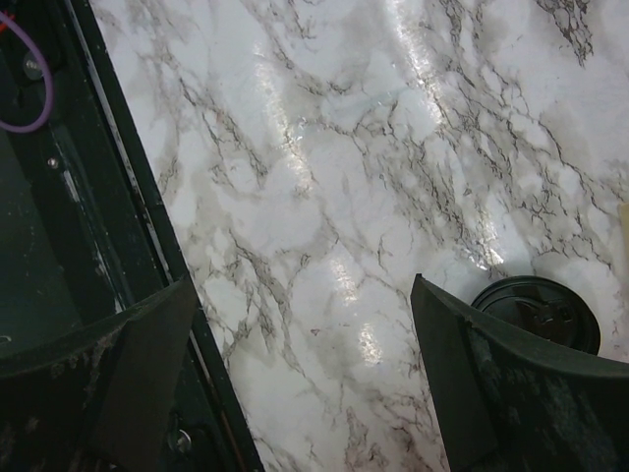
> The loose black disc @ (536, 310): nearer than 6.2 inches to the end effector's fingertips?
No
